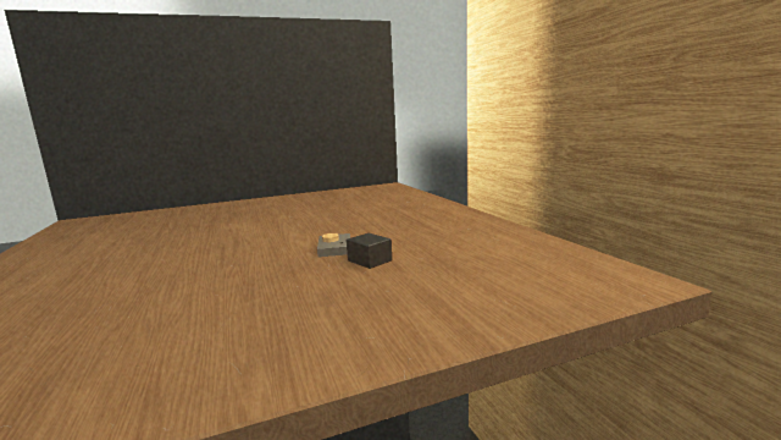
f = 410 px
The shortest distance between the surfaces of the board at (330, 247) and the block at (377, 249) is 18 mm.
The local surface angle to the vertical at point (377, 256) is 0 degrees.
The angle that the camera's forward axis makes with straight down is 76 degrees.
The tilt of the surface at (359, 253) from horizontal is 90 degrees.
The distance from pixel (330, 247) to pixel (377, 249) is 80 mm.
